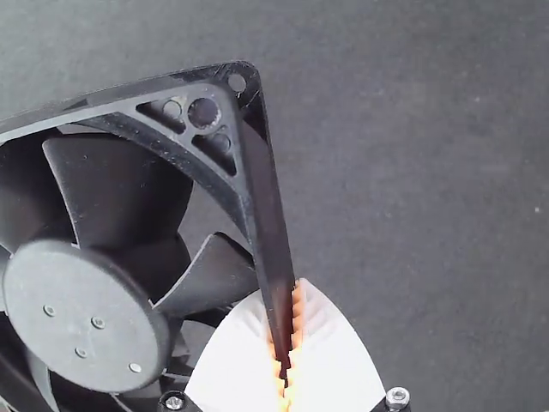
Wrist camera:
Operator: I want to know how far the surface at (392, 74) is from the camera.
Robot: 275 mm
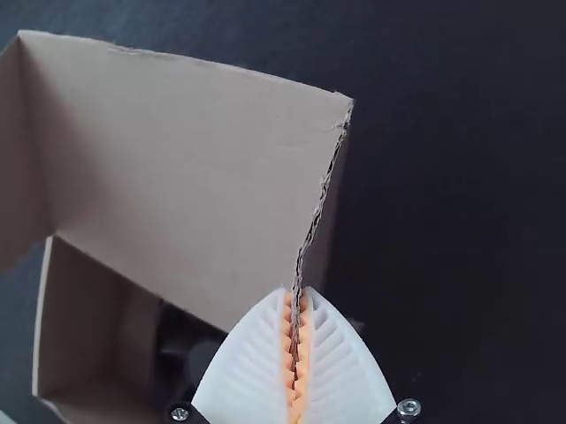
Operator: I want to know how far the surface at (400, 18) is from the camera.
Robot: 276 mm
